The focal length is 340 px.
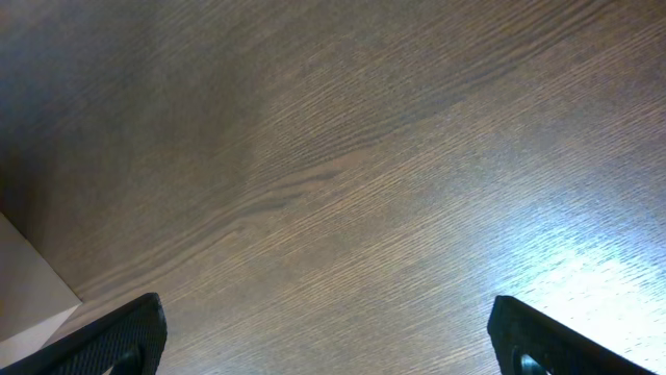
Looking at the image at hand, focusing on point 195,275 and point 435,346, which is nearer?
point 435,346

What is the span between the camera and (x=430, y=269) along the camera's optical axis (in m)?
0.285

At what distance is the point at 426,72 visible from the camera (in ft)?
0.910

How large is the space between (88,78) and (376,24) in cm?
27.6

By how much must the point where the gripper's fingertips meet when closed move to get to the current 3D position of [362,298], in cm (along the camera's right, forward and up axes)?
(2.9, 20.0, -6.3)

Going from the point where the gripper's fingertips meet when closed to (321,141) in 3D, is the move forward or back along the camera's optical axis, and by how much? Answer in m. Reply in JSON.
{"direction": "forward", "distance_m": 0.198}

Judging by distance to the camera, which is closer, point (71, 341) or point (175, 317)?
point (71, 341)

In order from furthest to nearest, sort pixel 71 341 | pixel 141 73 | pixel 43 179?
pixel 43 179, pixel 141 73, pixel 71 341

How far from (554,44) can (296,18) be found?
210 mm

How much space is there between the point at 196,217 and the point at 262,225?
0.212 feet

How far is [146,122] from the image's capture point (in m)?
0.316

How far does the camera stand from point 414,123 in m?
0.281

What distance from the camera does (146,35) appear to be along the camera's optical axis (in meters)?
0.312

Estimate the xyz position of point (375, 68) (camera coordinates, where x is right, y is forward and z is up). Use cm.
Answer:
(3.8, 28.3, 9.9)

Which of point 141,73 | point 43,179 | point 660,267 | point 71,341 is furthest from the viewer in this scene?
point 43,179

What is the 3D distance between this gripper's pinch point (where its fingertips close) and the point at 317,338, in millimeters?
231

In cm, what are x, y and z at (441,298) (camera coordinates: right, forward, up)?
(9.5, 28.5, -9.5)

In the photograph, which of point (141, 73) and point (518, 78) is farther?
point (141, 73)

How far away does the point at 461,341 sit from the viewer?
28.5 centimetres

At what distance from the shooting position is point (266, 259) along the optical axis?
0.305m

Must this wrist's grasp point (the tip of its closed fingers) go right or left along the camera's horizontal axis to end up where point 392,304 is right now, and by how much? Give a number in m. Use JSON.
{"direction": "right", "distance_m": 0.054}

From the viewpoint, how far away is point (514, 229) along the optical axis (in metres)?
0.274

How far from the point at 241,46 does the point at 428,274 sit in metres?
0.256

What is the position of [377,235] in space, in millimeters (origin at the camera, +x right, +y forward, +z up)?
(41, 290, -43)

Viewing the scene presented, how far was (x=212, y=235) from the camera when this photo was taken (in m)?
0.312

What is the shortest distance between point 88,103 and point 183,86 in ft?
0.330

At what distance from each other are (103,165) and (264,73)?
0.598ft
